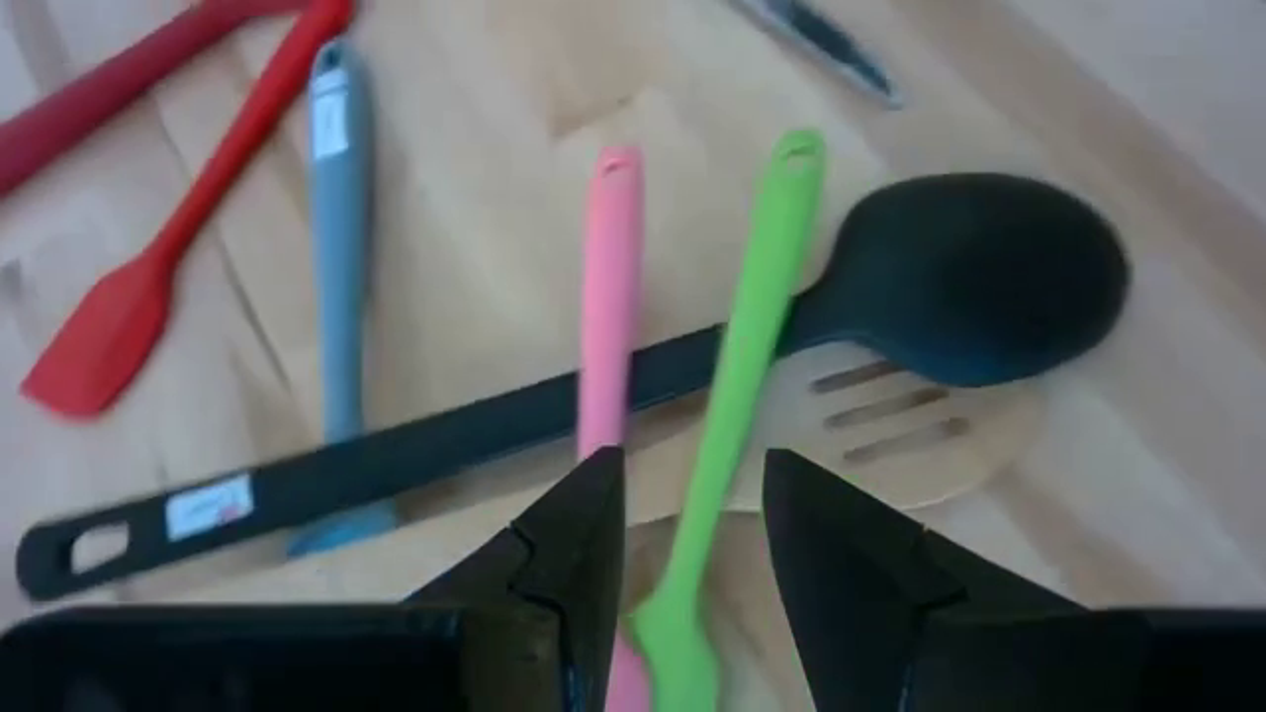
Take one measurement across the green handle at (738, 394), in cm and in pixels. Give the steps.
Real size ≈ 14.0 cm
Edges: (686, 605), (805, 131)
Apparent size = √((805 - 686)² + (605 - 131)²) = 489 px
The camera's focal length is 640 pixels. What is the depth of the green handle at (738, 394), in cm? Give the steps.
Distance = focal length · real size / apparent size = 640 · 14.0 / 489 = 18.3 cm
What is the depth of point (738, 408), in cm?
18.1
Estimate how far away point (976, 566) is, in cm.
6.6
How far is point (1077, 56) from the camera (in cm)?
22.5
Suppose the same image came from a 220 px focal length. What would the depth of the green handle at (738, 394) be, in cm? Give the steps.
Distance = focal length · real size / apparent size = 220 · 14.0 / 489 = 6.3 cm
